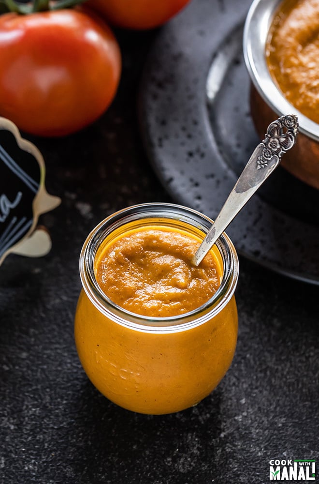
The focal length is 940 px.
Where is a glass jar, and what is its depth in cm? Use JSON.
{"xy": [155, 342], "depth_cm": 38.9}
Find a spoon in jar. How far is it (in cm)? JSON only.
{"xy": [253, 176], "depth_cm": 39.2}
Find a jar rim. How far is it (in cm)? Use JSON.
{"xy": [146, 320], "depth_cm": 37.8}
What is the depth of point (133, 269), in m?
0.404
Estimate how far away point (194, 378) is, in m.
0.401
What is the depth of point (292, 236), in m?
0.494
